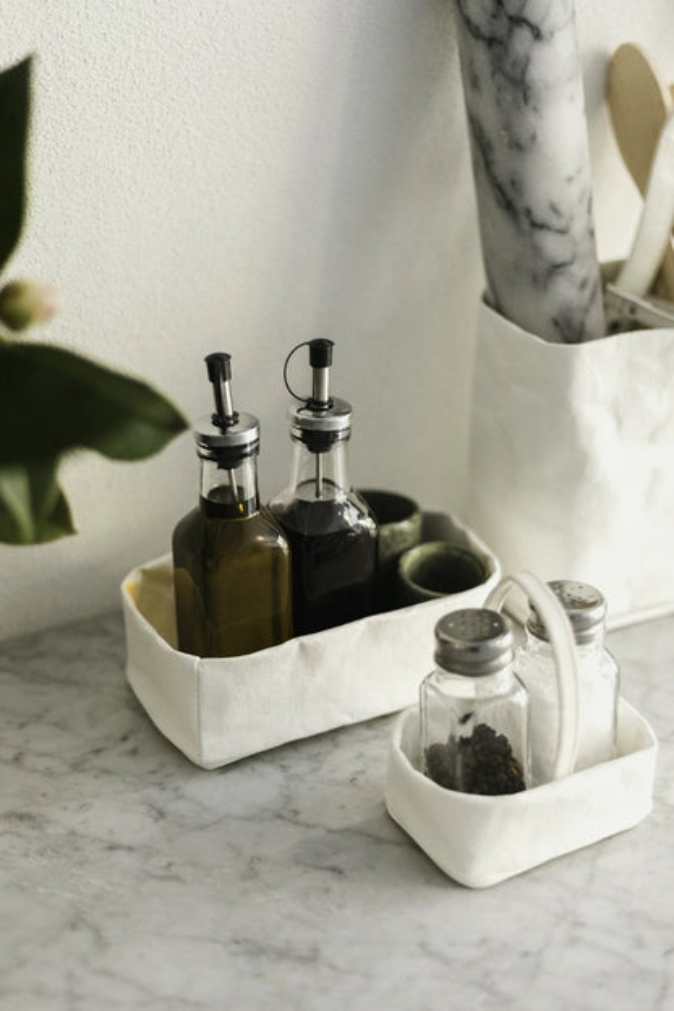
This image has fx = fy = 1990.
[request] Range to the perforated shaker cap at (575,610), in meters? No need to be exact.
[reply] Approx. 1.11 meters
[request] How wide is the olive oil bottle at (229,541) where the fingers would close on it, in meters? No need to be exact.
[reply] Approx. 0.06 meters
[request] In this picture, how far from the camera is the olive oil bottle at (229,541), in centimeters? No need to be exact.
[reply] Approx. 116 centimeters
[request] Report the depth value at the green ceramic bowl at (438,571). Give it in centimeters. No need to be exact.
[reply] Approx. 127 centimeters
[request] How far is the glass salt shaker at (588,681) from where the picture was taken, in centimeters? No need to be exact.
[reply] Approx. 113 centimeters
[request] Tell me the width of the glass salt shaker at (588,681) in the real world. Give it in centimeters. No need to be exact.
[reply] Approx. 6 centimeters
